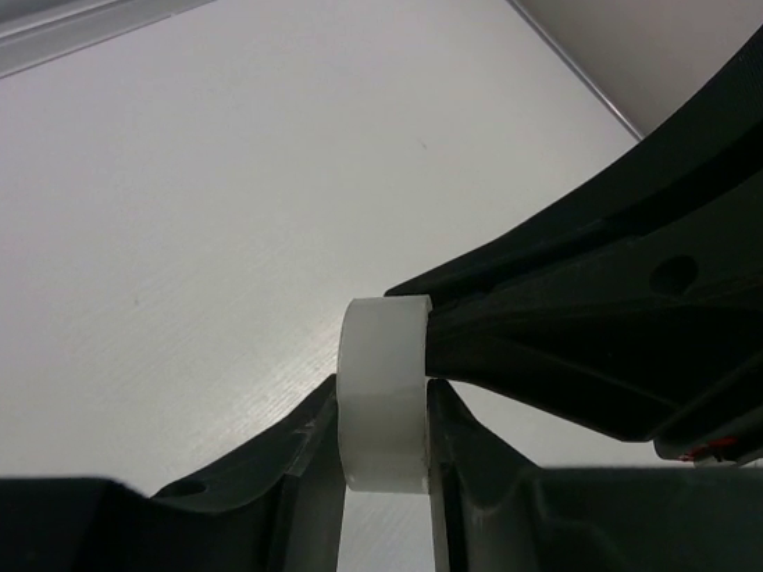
[request] Actual length of the white tape roll, please. I need it in cm.
[reply] About 4.9 centimetres.
[request] Planning a pinch grasp on the white tape roll: how wide is it in cm?
[reply] About 2.0 centimetres.
